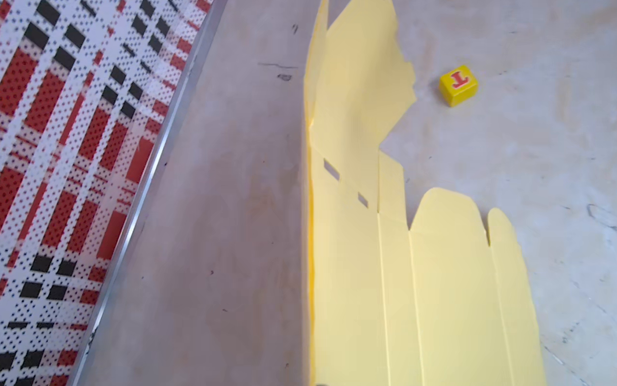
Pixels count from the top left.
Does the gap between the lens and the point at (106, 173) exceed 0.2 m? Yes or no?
Yes

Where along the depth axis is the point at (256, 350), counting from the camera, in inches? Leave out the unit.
13.8

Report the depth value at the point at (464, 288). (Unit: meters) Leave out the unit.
0.250

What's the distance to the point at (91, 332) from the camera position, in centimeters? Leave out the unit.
43.4

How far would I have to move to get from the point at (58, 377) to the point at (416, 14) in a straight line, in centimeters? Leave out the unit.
65.2

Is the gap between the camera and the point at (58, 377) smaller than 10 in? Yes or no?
No

